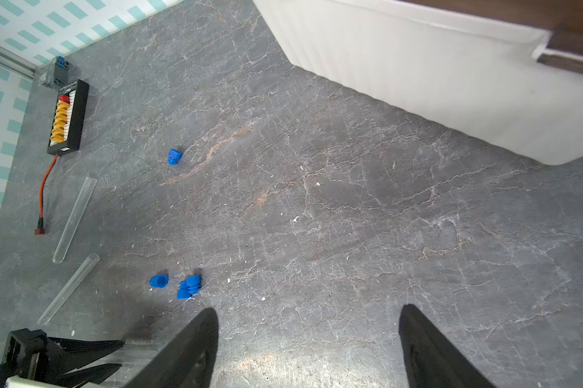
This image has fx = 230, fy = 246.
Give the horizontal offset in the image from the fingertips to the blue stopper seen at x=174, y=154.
left: 20.5 centimeters
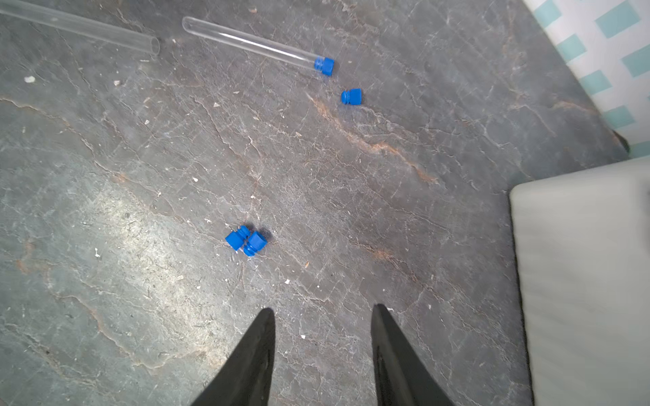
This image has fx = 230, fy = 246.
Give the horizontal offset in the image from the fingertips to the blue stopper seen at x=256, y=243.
left: 6.3 centimeters
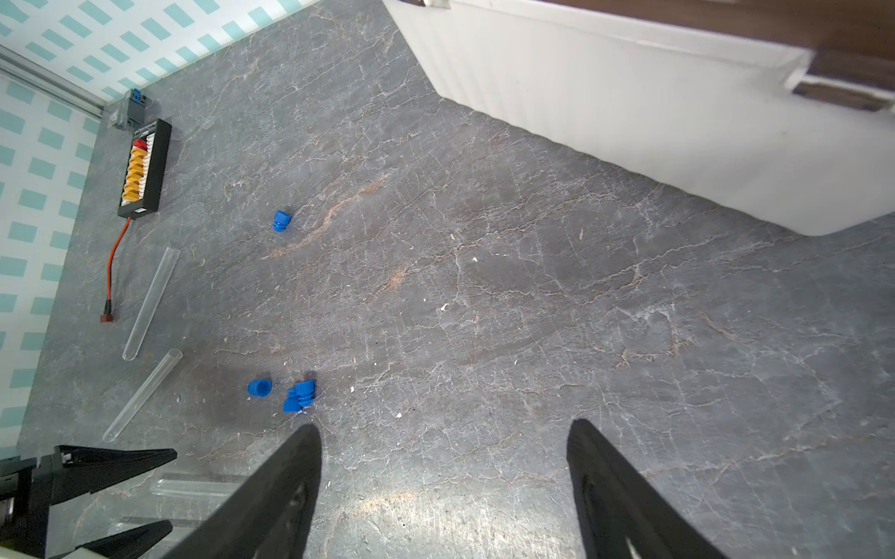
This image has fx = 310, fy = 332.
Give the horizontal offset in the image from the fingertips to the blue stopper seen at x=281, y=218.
left: 18.6 centimeters
